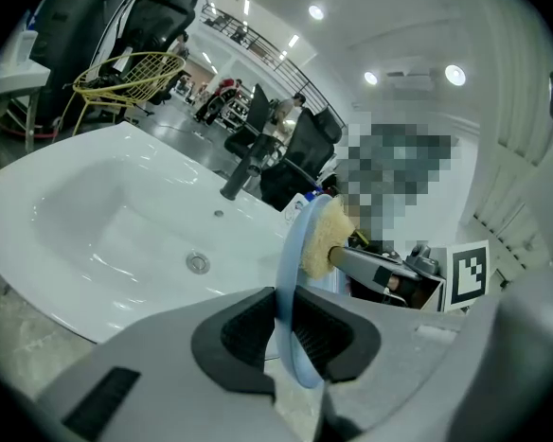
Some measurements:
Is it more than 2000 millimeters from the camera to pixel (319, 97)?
yep
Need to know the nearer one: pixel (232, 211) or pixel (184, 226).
Should be pixel (184, 226).
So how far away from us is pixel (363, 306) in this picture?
Pixel (363, 306) sits about 65 millimeters away.
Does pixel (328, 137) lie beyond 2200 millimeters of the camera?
nope
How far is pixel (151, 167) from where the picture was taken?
238 millimeters or so.
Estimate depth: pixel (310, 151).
It's about 998 millimeters away.
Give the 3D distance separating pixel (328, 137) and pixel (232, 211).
Around 1069 millimeters.
